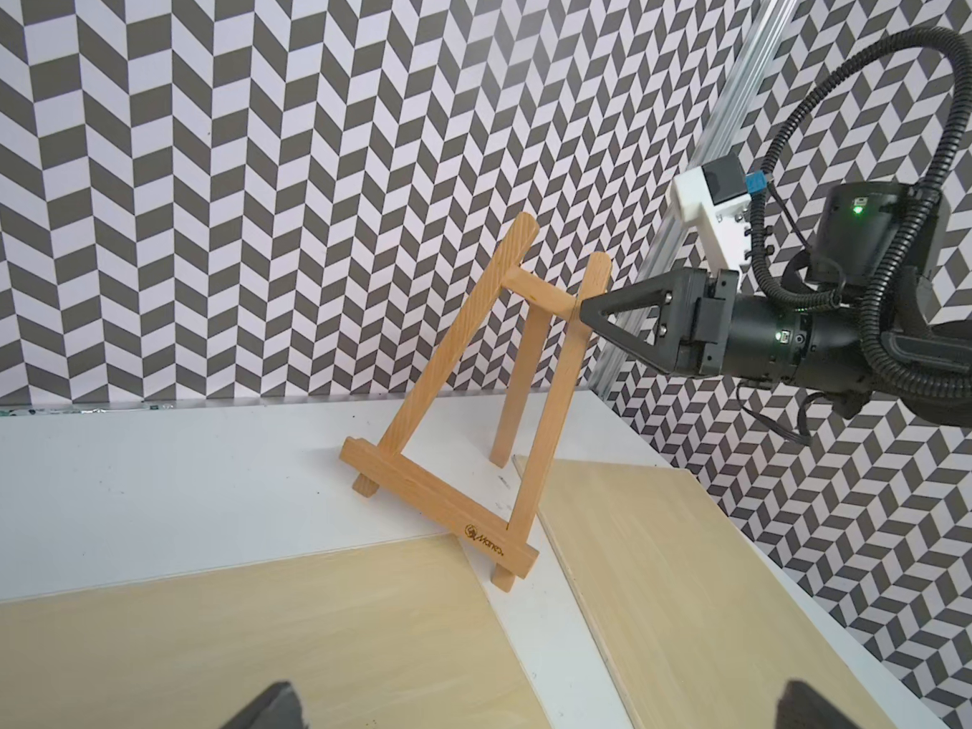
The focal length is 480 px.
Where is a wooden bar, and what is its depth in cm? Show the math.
Pixel: (399, 476)
Edge pixels: (347, 439), (532, 564)
Span in pixels = sqrt((532 - 347)^2 + (564 - 439)^2) = 223 px
Actual span ≈ 19.5 cm
Distance from the camera = focal length * actual span / span in pixels = 480 * 19.5 / 223 = 42.0 cm
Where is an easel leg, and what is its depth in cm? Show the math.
Pixel: (523, 228)
Edge pixels: (386, 451), (533, 216)
Span in pixels = sqrt((533 - 386)^2 + (451 - 216)^2) = 277 px
Actual span ≈ 23.4 cm
Distance from the camera = focal length * actual span / span in pixels = 480 * 23.4 / 277 = 40.5 cm
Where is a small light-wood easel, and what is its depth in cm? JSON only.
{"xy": [499, 536], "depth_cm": 40.4}
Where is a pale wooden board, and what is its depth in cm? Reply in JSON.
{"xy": [26, 709], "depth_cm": 25.2}
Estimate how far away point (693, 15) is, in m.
0.58
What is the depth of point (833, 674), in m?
0.48
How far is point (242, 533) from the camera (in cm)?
38.1
